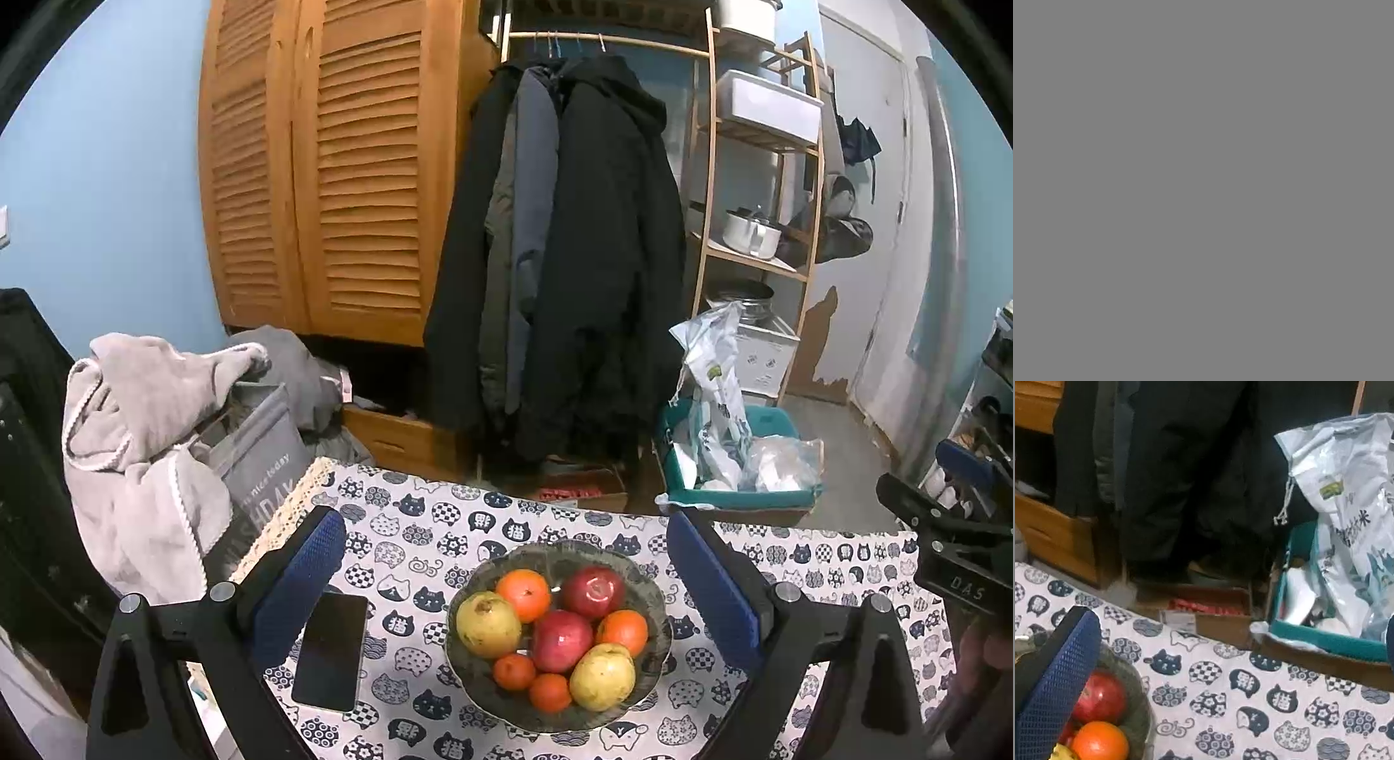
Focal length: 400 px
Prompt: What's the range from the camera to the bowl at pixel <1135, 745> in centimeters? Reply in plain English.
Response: Close to 39.8 centimeters.

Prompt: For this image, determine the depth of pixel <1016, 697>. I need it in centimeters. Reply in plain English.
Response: 7.8 centimeters, roughly.

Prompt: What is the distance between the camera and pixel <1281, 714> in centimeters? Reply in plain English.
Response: It's about 45.2 centimeters away.

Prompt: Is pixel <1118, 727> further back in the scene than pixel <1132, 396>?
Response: nope

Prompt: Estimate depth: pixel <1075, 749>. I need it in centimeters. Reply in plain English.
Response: About 35.8 centimeters.

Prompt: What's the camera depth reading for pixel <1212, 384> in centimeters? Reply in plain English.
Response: I'd estimate 54.5 centimeters.

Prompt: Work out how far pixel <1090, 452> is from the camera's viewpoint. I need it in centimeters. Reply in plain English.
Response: 69.9 centimeters.

